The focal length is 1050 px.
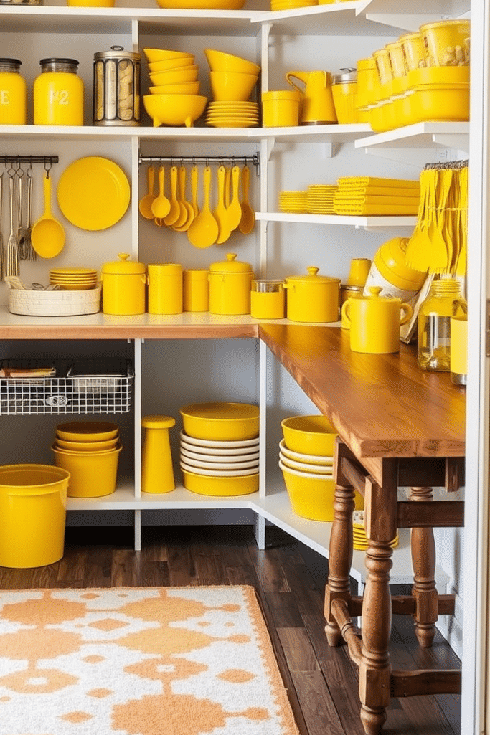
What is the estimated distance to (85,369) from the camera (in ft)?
13.4

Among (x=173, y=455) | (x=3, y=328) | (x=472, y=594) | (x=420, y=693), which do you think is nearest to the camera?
(x=472, y=594)

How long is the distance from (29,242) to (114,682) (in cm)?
194

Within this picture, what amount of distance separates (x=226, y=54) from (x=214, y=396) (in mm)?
1338

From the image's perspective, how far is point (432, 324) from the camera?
9.00 feet

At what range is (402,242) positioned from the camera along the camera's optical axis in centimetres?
321

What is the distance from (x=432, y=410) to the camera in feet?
7.48

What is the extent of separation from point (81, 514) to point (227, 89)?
5.74 ft

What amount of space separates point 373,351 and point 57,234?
1561mm

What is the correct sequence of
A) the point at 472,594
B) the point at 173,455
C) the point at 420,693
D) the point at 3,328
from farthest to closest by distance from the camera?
the point at 173,455
the point at 3,328
the point at 420,693
the point at 472,594

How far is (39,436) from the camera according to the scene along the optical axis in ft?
13.7

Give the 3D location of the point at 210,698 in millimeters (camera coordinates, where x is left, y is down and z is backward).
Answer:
(87, 820, -2652)

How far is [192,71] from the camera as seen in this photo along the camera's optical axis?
12.5 feet

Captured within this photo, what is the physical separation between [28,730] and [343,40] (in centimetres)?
281

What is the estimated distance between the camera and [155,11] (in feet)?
12.1

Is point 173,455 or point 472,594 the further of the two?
point 173,455

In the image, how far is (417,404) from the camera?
2346 mm

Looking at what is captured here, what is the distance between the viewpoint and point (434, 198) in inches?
111

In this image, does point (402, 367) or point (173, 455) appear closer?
point (402, 367)

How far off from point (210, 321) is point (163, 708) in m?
1.54

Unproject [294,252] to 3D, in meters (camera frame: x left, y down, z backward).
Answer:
(-0.20, -0.46, -4.18)

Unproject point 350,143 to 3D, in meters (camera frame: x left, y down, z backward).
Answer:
(-0.42, -0.89, -4.15)
